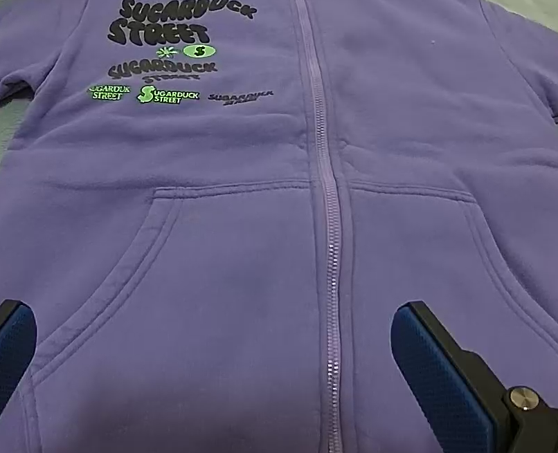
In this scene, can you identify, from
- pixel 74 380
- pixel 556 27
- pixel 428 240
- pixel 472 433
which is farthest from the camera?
pixel 556 27

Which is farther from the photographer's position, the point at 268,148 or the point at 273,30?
the point at 273,30

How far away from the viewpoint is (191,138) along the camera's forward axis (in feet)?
0.964

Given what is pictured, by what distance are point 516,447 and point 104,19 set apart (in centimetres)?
42.3

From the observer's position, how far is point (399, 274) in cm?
24.9

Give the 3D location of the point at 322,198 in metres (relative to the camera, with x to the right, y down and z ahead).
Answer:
(0.028, -0.018, 0.272)

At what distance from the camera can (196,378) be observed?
20.3 cm

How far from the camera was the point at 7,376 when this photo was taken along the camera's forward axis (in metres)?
0.079

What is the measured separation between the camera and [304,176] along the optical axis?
284 mm

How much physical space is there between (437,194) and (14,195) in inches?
11.65

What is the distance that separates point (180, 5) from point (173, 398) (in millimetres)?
353

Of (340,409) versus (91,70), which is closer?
(340,409)

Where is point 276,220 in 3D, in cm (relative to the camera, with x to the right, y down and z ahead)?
(-0.1, -0.4, 26.0)

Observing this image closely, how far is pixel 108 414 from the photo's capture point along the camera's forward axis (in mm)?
186

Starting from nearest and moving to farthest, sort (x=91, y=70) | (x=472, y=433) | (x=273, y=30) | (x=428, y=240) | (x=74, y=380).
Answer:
(x=472, y=433), (x=74, y=380), (x=428, y=240), (x=91, y=70), (x=273, y=30)

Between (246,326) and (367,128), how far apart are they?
18.3 cm

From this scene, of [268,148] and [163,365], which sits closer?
[163,365]

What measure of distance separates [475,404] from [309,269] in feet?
0.557

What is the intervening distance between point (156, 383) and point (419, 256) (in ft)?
0.559

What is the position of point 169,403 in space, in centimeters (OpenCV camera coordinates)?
(-5.1, 8.9, 19.4)

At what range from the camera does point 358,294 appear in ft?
0.781

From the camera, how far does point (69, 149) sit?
0.909 ft

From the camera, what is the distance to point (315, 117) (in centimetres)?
31.7
